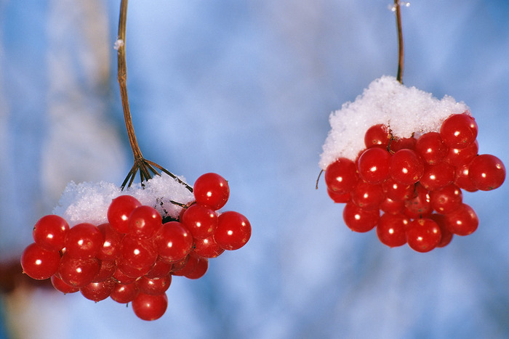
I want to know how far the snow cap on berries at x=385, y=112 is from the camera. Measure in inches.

8.5 in

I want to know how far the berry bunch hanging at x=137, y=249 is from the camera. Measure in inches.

7.1 in

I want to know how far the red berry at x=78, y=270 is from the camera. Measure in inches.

7.1 in

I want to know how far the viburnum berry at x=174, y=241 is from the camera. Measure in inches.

7.1 in

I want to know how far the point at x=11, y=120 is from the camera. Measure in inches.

11.2 in

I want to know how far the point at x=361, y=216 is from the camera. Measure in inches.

8.8 in

